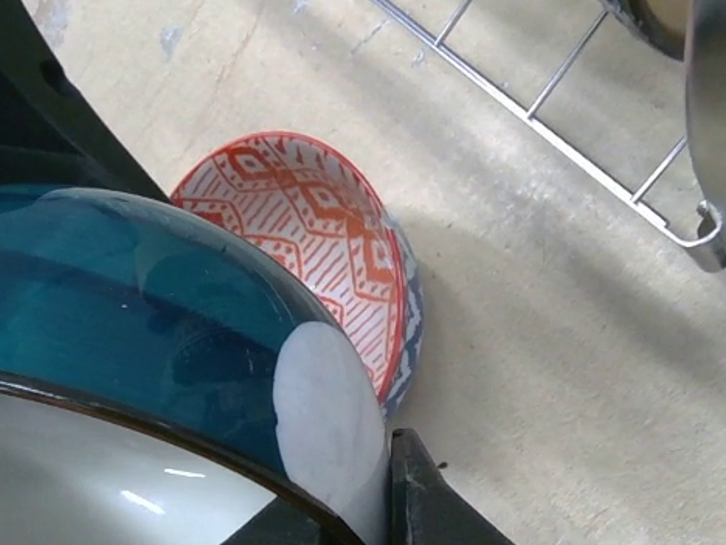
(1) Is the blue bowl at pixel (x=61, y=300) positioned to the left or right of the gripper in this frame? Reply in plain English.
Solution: To line up with the blue bowl at pixel (x=61, y=300), the gripper must shift left.
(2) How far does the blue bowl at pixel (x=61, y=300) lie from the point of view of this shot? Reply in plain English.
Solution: In camera coordinates, the blue bowl at pixel (x=61, y=300) has a depth of 3.3 inches.
